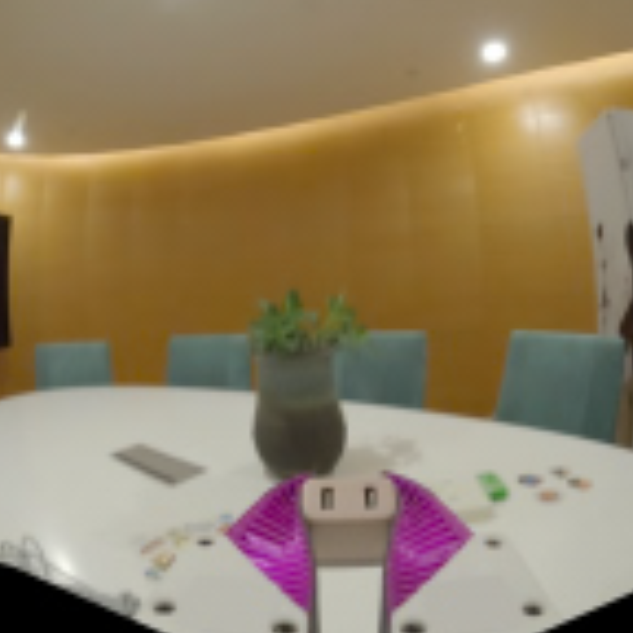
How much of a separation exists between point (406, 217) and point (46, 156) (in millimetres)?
3421

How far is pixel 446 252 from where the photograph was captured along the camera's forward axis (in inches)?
102.00

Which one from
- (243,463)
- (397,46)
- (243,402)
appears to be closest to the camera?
(243,463)

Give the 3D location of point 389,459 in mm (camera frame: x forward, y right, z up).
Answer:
(831, 162, -328)

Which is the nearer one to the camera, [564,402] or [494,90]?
[564,402]

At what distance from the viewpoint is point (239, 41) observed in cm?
174.5

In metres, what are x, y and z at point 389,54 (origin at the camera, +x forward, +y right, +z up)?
(1.932, 0.402, 1.616)

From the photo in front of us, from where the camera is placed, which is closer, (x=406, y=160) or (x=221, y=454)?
(x=221, y=454)

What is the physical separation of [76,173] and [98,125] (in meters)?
0.79

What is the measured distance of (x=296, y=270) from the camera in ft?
10.89

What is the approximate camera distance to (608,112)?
0.94 metres

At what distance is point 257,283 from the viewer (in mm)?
3392

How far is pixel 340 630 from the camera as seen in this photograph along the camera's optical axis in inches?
12.84

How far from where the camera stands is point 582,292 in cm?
199.6

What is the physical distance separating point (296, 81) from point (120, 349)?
2.59m

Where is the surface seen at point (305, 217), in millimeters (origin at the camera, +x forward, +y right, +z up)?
(3240, -104, 851)

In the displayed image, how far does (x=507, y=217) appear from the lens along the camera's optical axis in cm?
228.7

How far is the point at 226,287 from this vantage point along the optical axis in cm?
333.8

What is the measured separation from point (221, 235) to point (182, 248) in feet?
1.23

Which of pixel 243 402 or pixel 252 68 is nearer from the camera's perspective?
pixel 243 402

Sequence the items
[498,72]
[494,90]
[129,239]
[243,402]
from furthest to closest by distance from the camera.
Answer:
[129,239] > [494,90] > [498,72] > [243,402]

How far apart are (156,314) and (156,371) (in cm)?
50.2

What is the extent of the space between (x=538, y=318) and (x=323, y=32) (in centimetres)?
220.4
